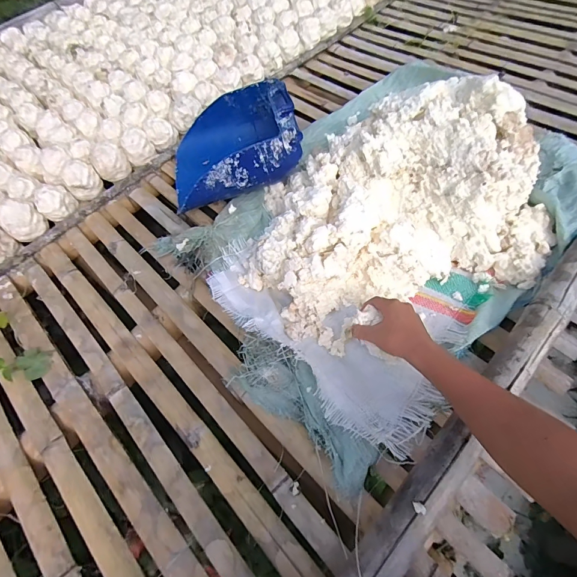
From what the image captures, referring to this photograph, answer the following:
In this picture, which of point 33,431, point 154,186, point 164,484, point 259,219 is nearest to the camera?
point 164,484

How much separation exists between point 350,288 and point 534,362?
1.041 ft

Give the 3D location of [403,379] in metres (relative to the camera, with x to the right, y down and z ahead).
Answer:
(0.195, 0.155, 0.606)

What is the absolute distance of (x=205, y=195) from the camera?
0.788 metres

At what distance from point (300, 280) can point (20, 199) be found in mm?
719

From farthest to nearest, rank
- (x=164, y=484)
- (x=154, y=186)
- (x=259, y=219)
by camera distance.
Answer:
1. (x=154, y=186)
2. (x=259, y=219)
3. (x=164, y=484)

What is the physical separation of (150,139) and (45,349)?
58.2 centimetres

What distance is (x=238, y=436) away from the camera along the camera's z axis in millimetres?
600

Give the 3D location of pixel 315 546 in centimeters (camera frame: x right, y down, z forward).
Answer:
(3.8, 36.4, 50.4)

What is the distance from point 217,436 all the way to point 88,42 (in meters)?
1.330

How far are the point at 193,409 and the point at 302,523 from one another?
0.844 ft

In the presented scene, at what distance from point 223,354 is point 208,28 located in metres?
1.112

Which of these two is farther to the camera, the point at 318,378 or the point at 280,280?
the point at 280,280

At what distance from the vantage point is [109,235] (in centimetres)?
86.5

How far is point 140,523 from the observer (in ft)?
1.778

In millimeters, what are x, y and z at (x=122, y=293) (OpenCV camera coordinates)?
(-364, 10, 783)

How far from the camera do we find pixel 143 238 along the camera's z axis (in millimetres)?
843

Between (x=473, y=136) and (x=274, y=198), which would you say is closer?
(x=473, y=136)

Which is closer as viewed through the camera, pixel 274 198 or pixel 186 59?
pixel 274 198

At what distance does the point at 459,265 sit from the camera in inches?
27.54

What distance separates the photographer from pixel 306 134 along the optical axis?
3.141 feet

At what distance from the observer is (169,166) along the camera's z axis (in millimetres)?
973

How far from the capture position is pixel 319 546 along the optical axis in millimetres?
503
